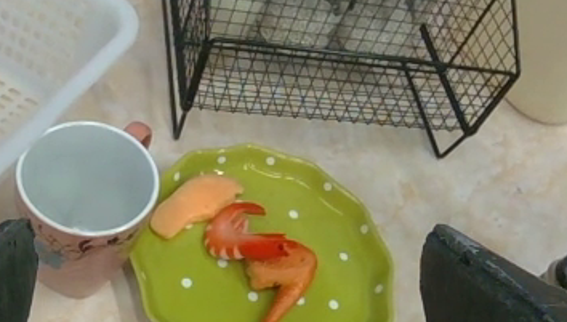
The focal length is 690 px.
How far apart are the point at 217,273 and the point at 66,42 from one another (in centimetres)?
20.5

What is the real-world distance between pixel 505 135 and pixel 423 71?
100 millimetres

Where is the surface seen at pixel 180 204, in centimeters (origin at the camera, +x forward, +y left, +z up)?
(50.1, 7.6, -3.1)

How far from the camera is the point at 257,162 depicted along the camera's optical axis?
21.75 inches

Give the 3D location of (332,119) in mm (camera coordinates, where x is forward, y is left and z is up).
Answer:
(631, -42, 38)

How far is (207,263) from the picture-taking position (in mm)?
490

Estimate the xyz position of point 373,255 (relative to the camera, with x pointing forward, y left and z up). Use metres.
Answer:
(0.531, -0.067, -0.071)

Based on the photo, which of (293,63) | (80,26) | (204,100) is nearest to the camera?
(80,26)

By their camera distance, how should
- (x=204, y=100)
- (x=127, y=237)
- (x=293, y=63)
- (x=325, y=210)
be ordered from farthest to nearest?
1. (x=293, y=63)
2. (x=204, y=100)
3. (x=325, y=210)
4. (x=127, y=237)

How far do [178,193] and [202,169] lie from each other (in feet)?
0.114

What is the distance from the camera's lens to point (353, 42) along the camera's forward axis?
63.3 centimetres

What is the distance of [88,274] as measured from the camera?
414mm

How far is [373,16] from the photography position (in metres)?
0.600

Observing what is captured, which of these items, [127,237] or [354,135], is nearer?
[127,237]

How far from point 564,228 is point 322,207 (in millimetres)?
238

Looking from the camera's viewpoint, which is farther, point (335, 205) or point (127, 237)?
point (335, 205)

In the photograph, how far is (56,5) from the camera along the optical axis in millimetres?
495

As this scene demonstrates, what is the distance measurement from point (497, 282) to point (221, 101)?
49.8 cm

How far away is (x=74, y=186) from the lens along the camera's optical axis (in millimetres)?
444

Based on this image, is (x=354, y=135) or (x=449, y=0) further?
(x=449, y=0)

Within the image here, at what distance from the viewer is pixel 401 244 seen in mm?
570

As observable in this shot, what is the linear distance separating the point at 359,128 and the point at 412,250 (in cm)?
12.6

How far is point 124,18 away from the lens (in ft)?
1.553
